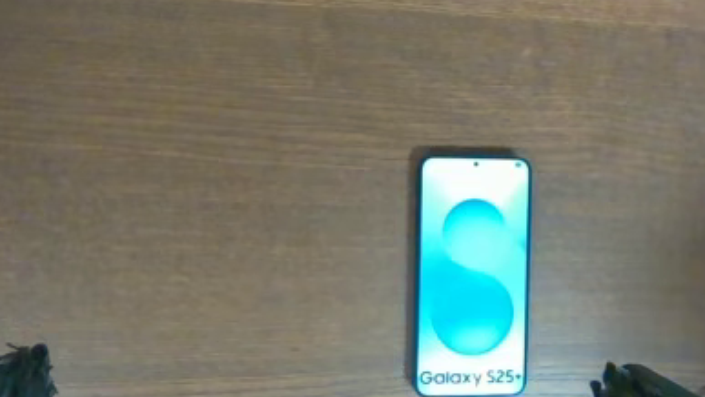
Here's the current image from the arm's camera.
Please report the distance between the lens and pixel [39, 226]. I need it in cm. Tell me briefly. From the lens, pixel [39, 226] is about 36.4 cm away.
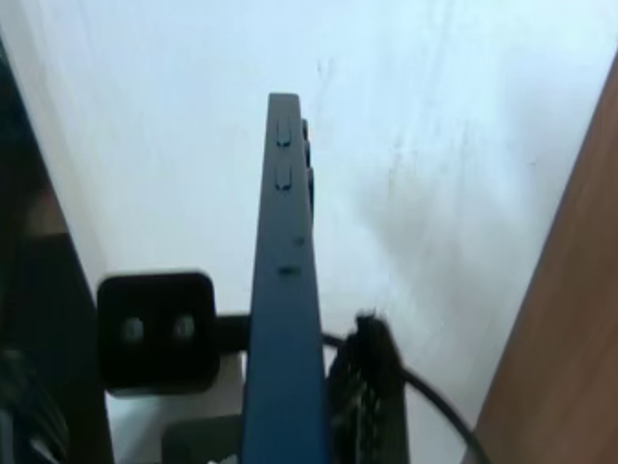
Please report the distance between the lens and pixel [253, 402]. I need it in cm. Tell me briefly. From the lens, pixel [253, 402] is about 7.6 cm away.
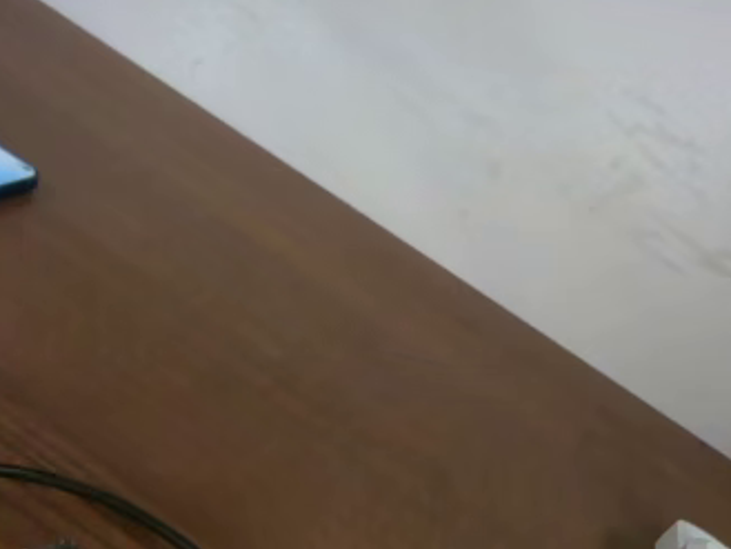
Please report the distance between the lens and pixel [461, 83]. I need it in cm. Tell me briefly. From the lens, pixel [461, 83] is about 58.7 cm away.
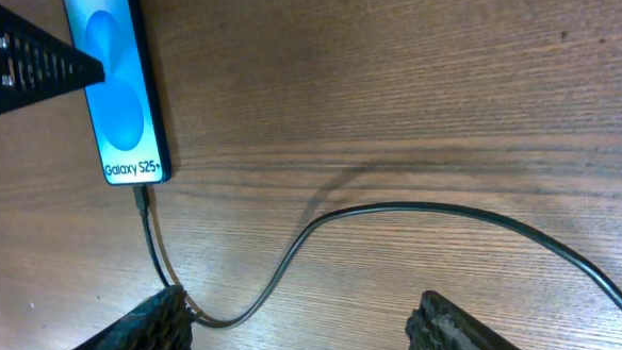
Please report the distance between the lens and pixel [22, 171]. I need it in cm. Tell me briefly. From the lens, pixel [22, 171] is about 36.1 cm away.
